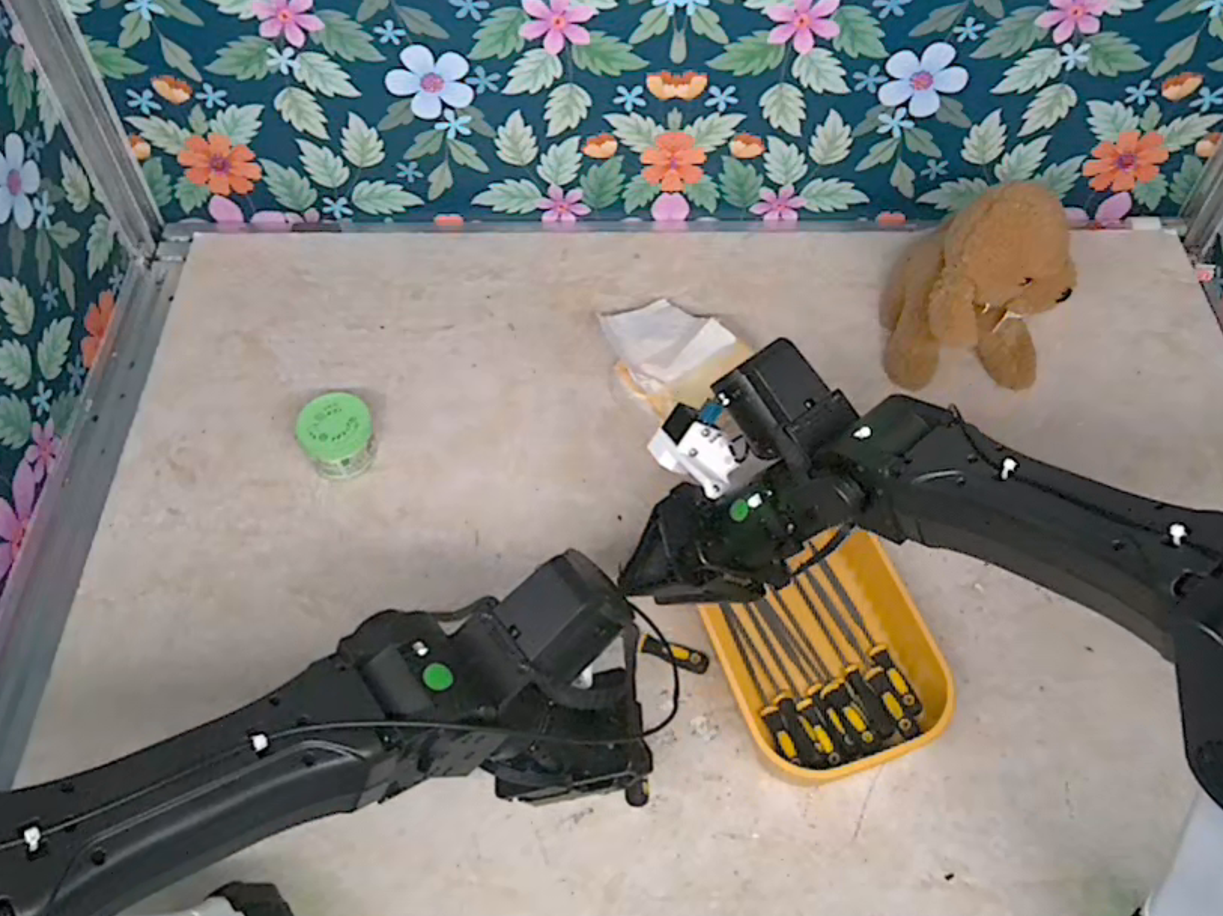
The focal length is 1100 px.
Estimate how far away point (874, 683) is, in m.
0.887
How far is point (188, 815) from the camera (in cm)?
47.0
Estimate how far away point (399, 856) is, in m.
0.829
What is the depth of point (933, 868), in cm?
81.9
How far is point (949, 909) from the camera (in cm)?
80.5
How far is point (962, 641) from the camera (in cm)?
93.2
